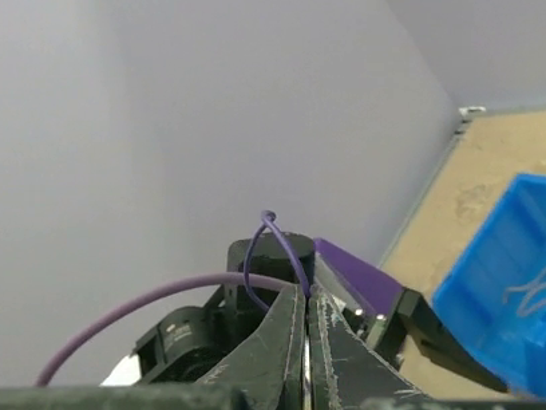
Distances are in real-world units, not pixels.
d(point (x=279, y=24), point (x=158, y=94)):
232mm
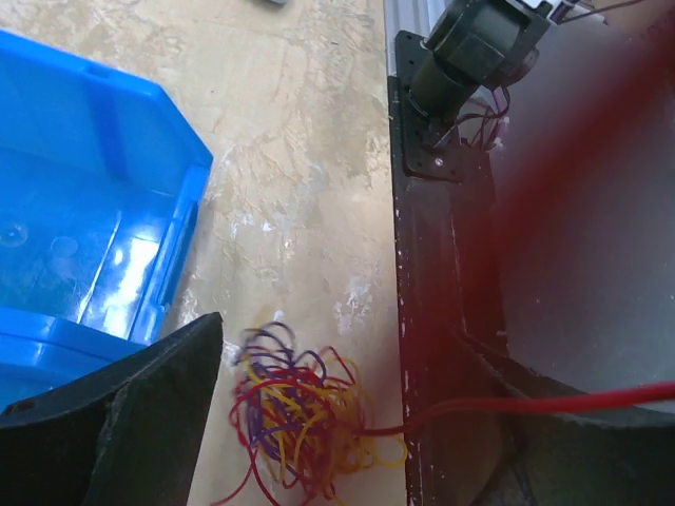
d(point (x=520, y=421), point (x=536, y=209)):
450mm
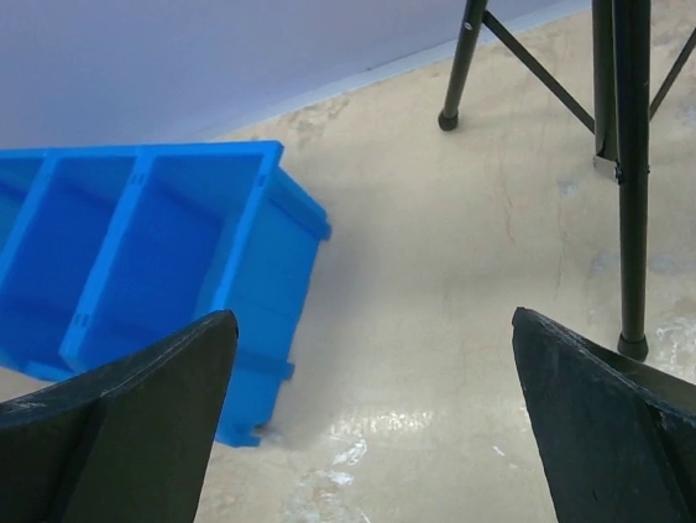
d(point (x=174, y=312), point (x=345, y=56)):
327mm
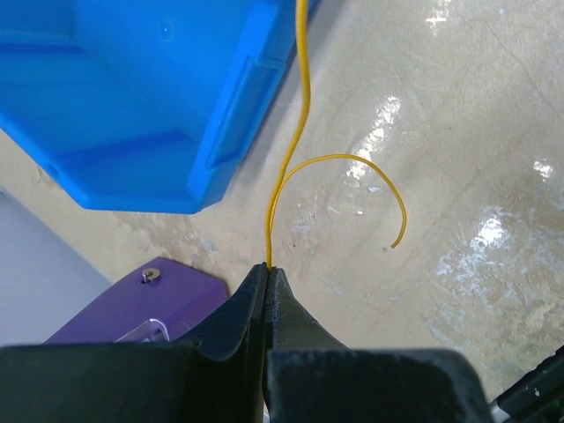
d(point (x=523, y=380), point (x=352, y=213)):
153mm
